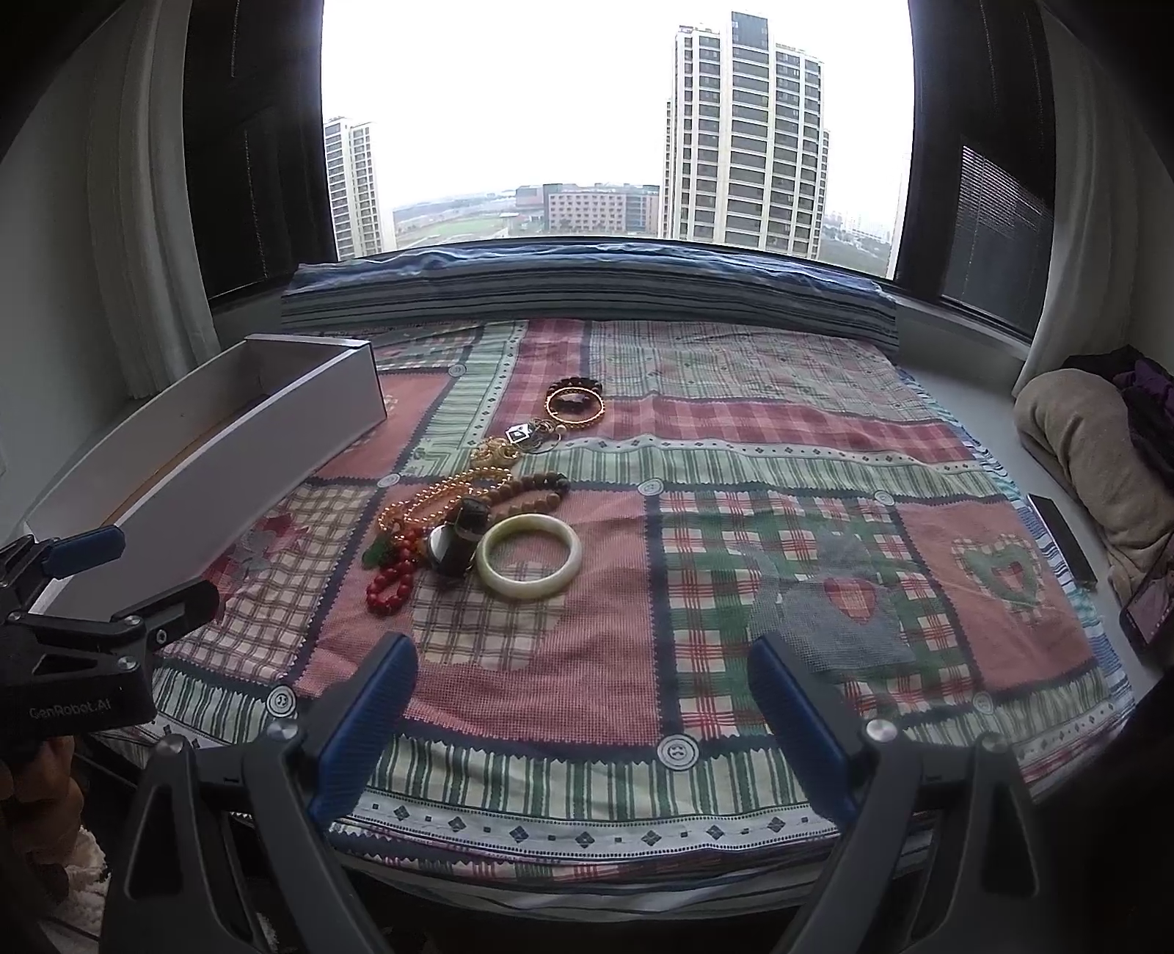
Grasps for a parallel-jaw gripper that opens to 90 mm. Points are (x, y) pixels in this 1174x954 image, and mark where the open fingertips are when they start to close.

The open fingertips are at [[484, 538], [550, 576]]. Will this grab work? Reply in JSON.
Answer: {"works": false, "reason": "finger_hits_object"}

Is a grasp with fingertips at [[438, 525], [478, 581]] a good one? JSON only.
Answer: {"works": true}

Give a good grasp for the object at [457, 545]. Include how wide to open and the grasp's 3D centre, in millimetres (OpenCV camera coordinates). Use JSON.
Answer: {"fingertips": [[420, 561], [520, 519]], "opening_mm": 75, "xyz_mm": [-73, 22, 298]}

